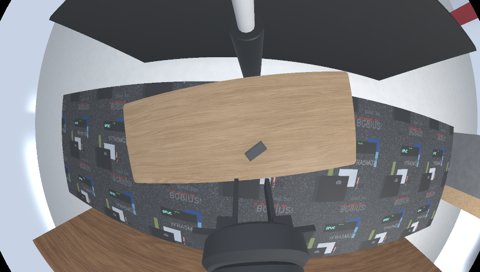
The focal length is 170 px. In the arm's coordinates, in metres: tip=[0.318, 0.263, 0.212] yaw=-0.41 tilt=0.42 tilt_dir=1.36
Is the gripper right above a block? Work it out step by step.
Block: pixel (255, 151)
Spot straight below the gripper: (254, 148)
Gap right in the image ≈ 0.002 m
Gap up in the image ≈ -0.005 m
Image right, in the arm's axes = (cos(yaw), sin(yaw)) = (cos(-0.41), sin(-0.41)) = (0.917, -0.399)
Image up, in the arm's axes = (-sin(yaw), cos(yaw)) = (0.399, 0.917)
Move = gap right × image right + gap up × image up = 0.002 × (0.917, -0.399) + (-0.005) × (0.399, 0.917) = (0.000, -0.005) m
Target = tip + move = (0.318, 0.263) + (0.000, -0.005) = (0.318, 0.258) m
Length of the move = √(0.000² + (-0.005)²) = 0.005 m
Lined up (within 0.02 m)? 0.005 < 0.02, so yes
